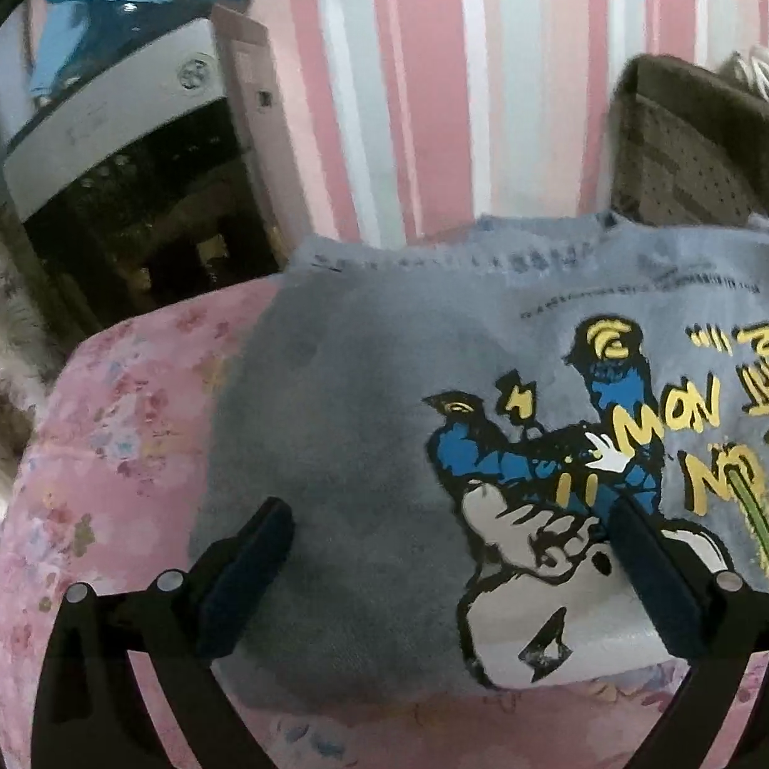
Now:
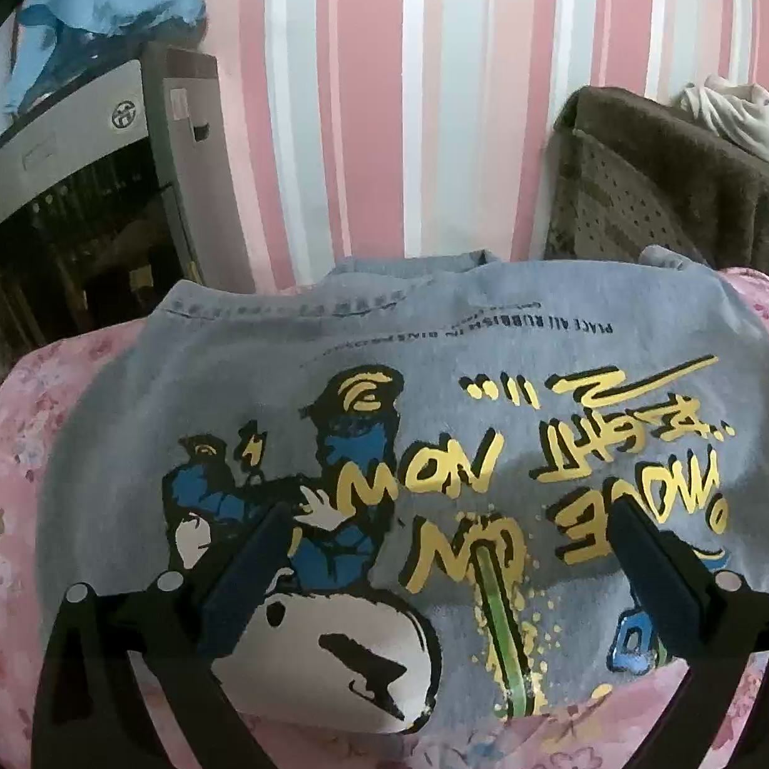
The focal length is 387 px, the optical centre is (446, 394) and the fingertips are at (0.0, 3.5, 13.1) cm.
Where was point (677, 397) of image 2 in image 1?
out of view
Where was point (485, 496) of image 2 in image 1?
[719, 429]
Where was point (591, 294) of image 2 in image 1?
[740, 259]
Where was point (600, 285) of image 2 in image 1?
[744, 251]
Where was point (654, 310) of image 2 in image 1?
out of view
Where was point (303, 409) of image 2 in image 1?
[565, 357]
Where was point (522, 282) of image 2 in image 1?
[691, 245]
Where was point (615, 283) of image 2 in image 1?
[753, 250]
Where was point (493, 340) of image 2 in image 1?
[696, 295]
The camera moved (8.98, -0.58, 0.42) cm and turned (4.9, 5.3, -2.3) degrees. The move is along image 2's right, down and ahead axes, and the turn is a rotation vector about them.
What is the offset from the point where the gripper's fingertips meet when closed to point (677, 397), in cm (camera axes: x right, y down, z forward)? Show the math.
Match in image 1: out of view, so can't triangulate
Depth by eye ≈ 15.3 cm
Right of the camera ≈ 10.5 cm
Down from the camera ≈ 0.1 cm
Offset = (right, down, depth) - fingertips = (10.5, 0.1, 15.3) - (0.0, 3.5, 13.1) = (10.5, -3.4, 2.2) cm
Would closing now pinch that exact spot? no
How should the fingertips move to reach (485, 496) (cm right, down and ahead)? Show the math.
Match in image 1: (719, 429)
Lens distortion: too large to triangulate
Depth by eye ≈ 12.5 cm
Right of the camera = (x - centre x) * depth / focal length = (485 - 446) * 12.5 / 387 = 1.3 cm
Down from the camera = (y - centre y) * depth / focal length = (496 - 394) * 12.5 / 387 = 3.3 cm
Offset = (right, down, depth) - fingertips = (1.3, 3.3, 12.5) - (0.0, 3.5, 13.1) = (1.3, -0.2, -0.6) cm
Would closing now pinch that exact spot? yes
